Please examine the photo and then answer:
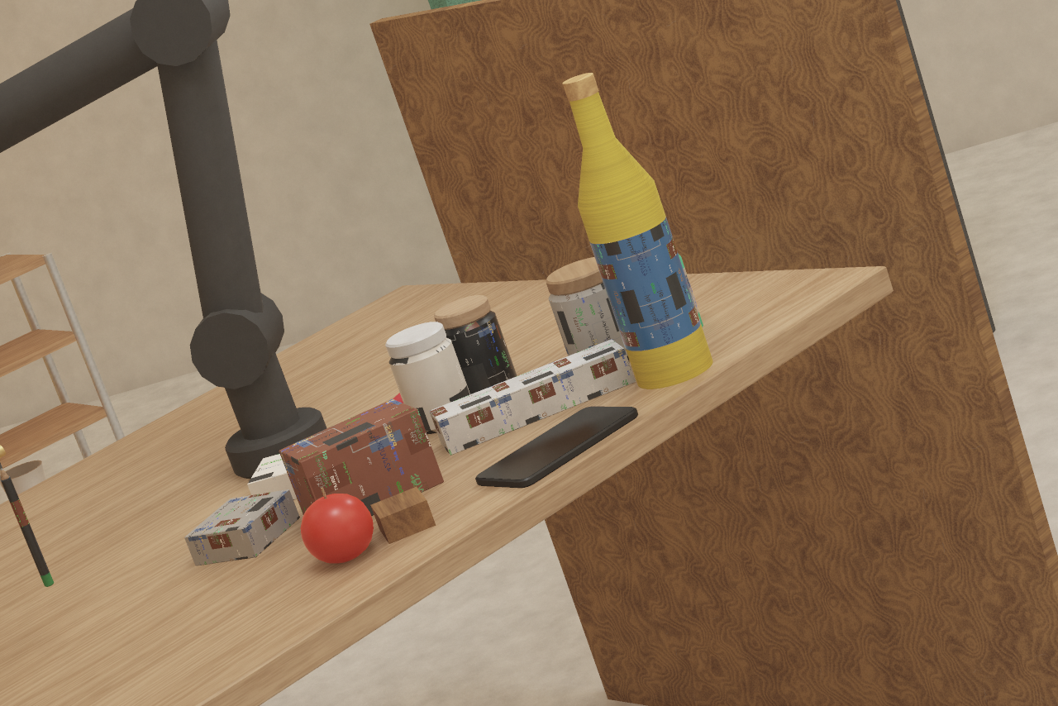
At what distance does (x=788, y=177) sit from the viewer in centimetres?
262.3

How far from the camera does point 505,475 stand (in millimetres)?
2180

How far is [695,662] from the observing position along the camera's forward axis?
10.218 ft

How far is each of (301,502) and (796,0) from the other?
74.6cm

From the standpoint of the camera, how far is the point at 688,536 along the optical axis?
301.3 cm

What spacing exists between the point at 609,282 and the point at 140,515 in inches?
21.96

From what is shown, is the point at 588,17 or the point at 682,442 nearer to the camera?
the point at 588,17

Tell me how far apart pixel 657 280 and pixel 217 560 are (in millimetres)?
484

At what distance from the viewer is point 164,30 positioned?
7.638ft

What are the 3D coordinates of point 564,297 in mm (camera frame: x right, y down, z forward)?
(36, -55, 2403)

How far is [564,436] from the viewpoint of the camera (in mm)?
2232

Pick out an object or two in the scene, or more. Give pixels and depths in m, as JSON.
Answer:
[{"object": "phone", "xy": [556, 446], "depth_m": 2.210}, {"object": "bottle", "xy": [635, 251], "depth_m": 2.260}]

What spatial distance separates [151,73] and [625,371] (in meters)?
3.512

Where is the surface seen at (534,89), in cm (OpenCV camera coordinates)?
(0.6, -31.1, 286.4)

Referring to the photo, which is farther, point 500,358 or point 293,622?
point 500,358

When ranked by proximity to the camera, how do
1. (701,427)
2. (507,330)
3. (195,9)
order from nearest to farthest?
1. (195,9)
2. (507,330)
3. (701,427)

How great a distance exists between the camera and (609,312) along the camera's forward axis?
240.2 centimetres

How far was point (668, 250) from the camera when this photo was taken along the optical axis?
227.6 centimetres
